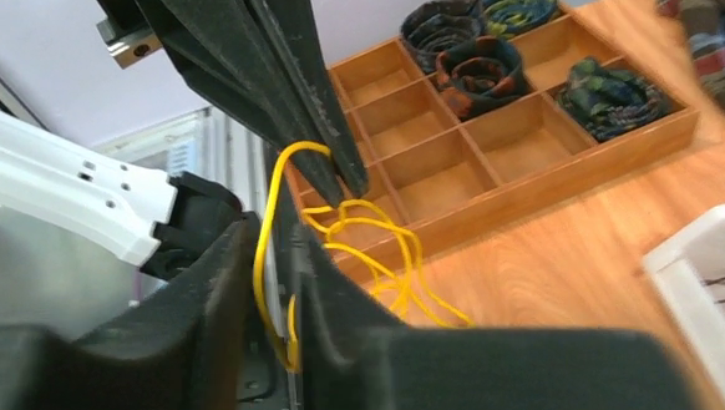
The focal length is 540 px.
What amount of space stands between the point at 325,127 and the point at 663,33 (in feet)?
1.88

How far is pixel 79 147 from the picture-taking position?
1.219 feet

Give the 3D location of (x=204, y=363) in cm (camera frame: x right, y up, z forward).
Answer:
(-2.1, -2.1, 6.9)

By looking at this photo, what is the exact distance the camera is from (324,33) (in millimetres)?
657

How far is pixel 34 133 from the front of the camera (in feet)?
1.15

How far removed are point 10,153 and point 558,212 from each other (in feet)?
1.46

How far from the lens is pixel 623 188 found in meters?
0.50

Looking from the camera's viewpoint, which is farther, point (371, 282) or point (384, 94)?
point (384, 94)

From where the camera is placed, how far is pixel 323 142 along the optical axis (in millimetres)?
159

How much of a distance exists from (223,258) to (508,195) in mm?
392

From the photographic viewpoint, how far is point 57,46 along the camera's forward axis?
0.60 meters

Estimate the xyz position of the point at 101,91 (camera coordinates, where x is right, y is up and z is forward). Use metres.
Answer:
(-0.342, 0.148, 0.657)

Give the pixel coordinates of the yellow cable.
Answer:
[388,251]

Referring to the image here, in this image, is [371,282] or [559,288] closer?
[559,288]

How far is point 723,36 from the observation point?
53.6 centimetres

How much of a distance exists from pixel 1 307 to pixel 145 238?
0.35 m

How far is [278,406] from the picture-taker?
451 mm

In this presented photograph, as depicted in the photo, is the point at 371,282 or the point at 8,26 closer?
the point at 371,282
